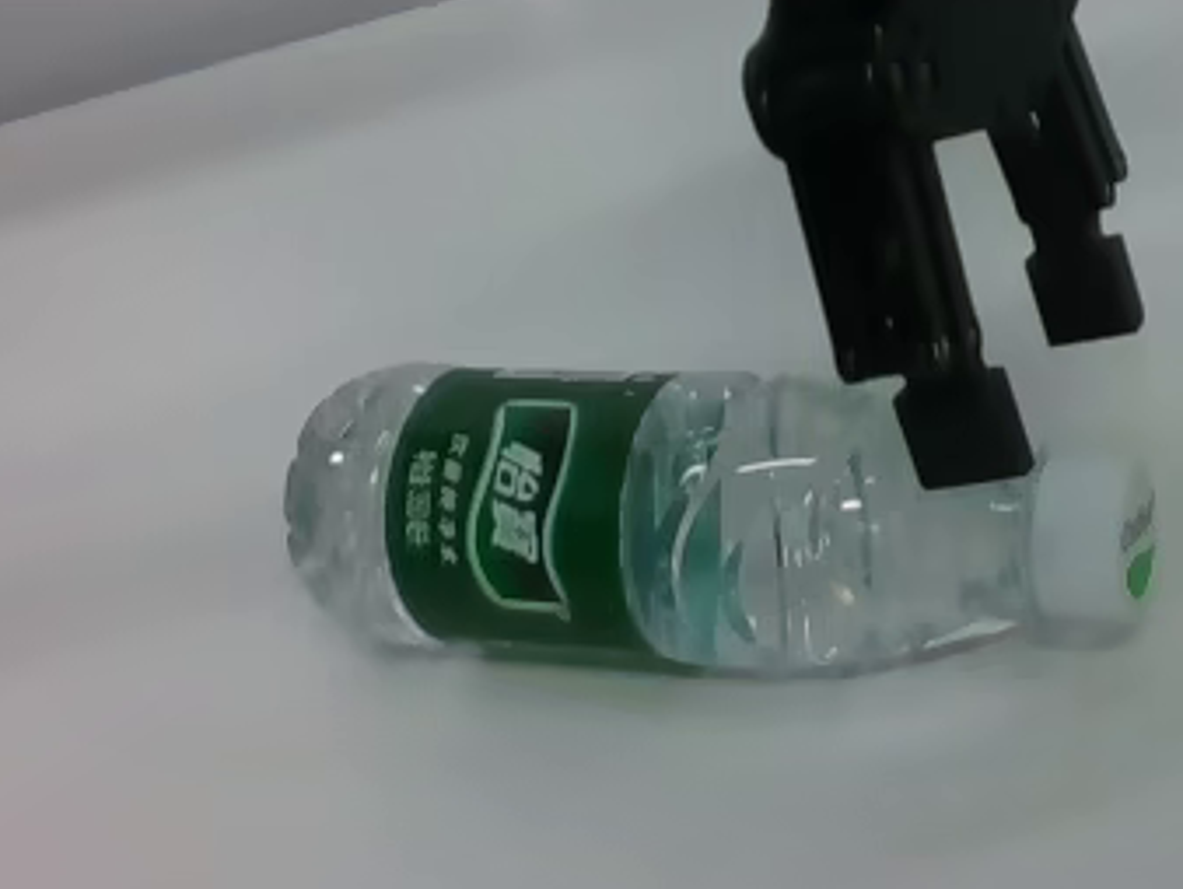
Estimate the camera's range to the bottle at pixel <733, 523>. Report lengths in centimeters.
40.8cm.
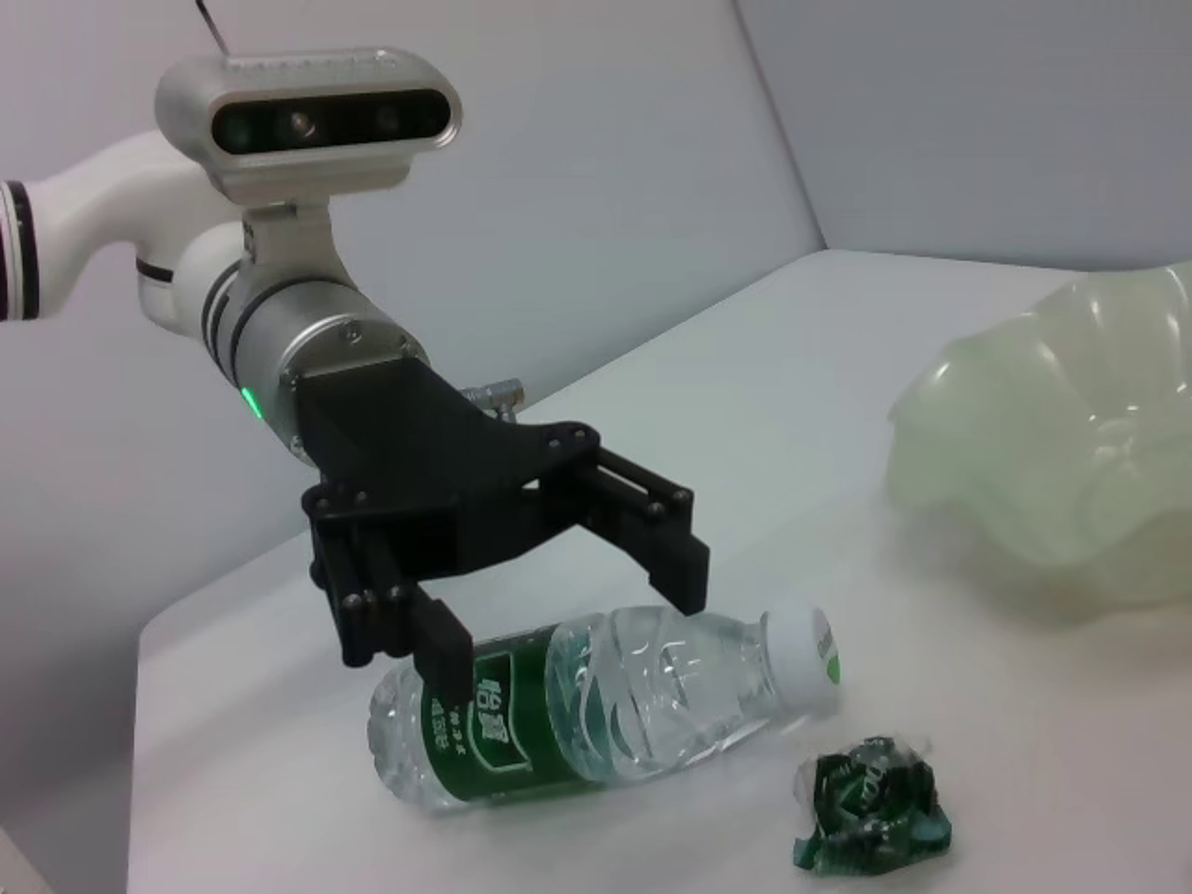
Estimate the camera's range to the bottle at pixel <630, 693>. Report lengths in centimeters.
39.4cm.
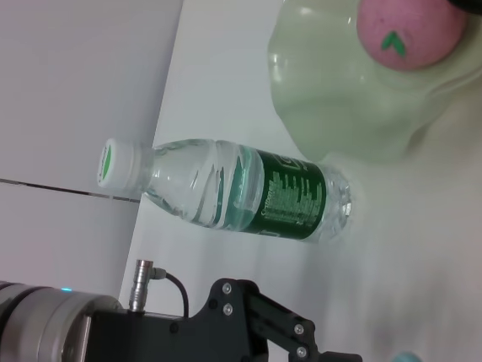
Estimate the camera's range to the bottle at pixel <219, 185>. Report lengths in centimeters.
32.4cm.
